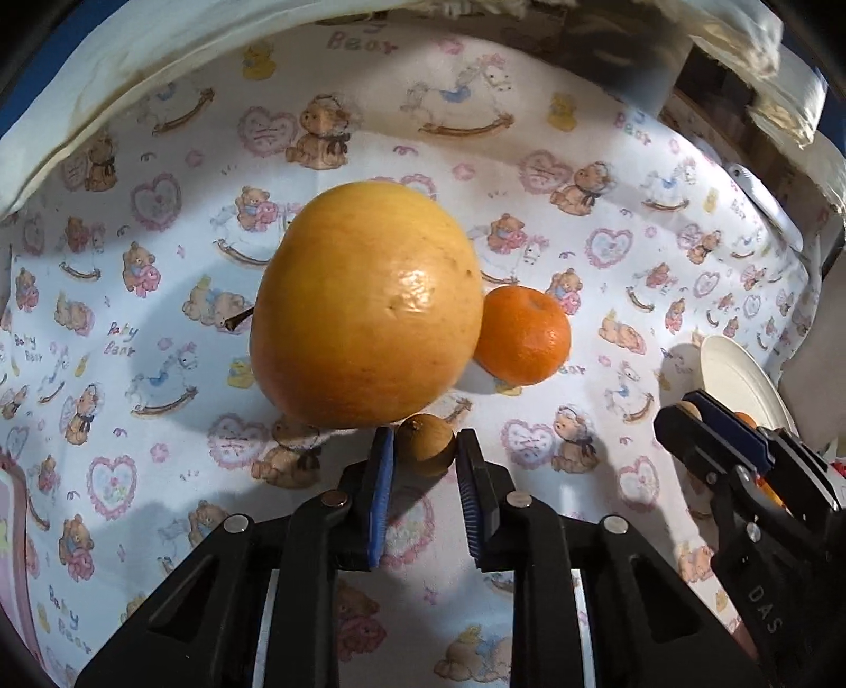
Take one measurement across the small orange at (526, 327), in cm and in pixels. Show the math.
True size ≈ 4.6 cm
Edge pixels: (516, 385), (533, 289)
Size in pixels = √((533 − 516)² + (385 − 289)²) = 97 px
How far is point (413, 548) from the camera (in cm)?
10.7
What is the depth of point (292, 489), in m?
0.112
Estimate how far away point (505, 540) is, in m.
0.069
